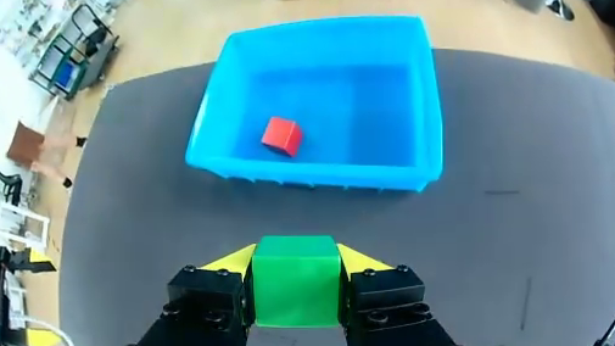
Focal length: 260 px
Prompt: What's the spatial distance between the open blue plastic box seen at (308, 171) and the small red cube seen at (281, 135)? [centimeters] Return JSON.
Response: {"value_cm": 7.4}

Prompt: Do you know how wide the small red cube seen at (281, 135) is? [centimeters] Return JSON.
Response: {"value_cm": 3.9}

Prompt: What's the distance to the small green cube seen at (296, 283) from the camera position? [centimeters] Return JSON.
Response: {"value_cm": 8.9}

